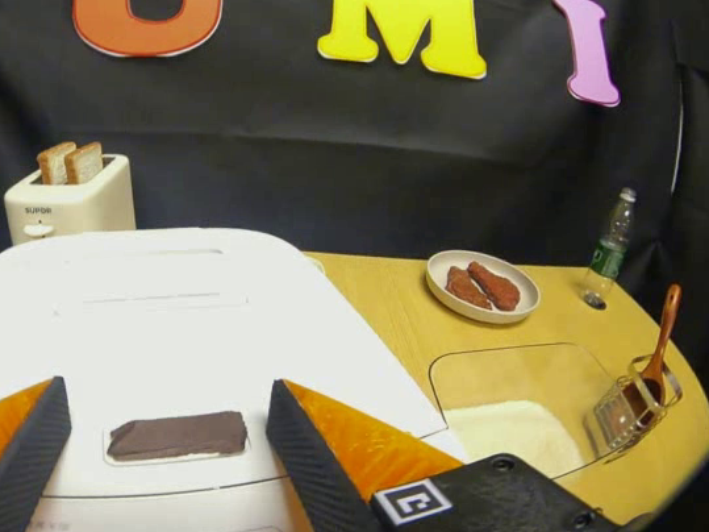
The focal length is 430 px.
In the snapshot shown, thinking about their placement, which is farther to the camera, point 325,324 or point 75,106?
point 75,106

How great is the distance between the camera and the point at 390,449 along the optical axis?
116 mm

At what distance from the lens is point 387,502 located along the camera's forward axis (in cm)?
8.3

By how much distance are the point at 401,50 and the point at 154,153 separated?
494mm

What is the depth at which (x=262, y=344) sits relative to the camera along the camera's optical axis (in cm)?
20.6

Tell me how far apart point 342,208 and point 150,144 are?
1.224 feet

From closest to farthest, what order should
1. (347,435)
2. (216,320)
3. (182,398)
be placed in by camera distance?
1. (347,435)
2. (182,398)
3. (216,320)

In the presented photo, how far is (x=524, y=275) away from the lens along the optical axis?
66.8 centimetres

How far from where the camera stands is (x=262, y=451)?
0.467ft

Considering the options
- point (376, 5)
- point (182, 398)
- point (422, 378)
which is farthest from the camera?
point (376, 5)

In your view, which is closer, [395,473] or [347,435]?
[395,473]

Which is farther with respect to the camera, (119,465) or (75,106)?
(75,106)

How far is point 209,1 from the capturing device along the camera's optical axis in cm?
53.8

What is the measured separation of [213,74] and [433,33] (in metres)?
0.414

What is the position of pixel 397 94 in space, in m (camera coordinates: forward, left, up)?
(0.700, -0.099, 0.335)

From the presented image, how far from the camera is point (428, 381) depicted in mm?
456

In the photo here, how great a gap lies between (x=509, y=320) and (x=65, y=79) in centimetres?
82.8

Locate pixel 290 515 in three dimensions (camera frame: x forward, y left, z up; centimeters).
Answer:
(11.7, 1.1, -9.4)

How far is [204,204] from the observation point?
0.702 m

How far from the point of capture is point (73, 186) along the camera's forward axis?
0.405 meters

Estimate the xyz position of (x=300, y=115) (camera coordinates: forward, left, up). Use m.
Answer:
(0.675, 0.079, 0.290)

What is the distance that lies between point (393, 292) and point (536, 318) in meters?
0.233
